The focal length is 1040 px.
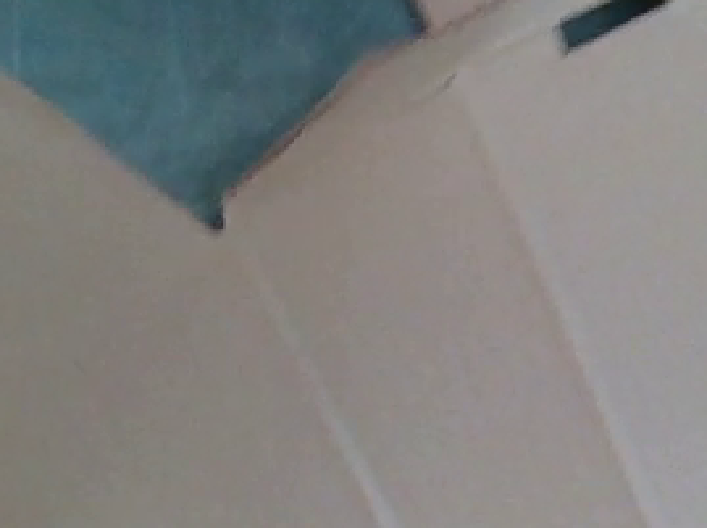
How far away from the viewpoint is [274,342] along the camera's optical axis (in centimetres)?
14.5

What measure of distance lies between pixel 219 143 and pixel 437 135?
1.27 inches

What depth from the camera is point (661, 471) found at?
167 mm

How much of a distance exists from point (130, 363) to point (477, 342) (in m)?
0.051

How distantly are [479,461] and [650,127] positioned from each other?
6.1cm

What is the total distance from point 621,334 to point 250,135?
67 mm

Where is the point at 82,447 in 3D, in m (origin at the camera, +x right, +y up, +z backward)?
(-0.035, -0.024, -0.136)

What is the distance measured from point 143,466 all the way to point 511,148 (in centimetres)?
7.1

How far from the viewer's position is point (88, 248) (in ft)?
0.450

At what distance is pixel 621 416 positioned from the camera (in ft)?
0.539

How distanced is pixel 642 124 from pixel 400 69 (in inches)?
1.68

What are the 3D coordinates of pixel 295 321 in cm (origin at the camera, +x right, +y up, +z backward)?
(-0.8, -0.8, -14.6)

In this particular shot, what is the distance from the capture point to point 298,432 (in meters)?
0.146

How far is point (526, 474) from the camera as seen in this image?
0.158 meters

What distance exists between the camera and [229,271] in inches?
5.64

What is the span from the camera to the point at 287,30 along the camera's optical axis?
0.483 ft

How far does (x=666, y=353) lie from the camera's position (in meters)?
0.168

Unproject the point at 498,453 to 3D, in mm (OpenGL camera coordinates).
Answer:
(22, -29, -156)
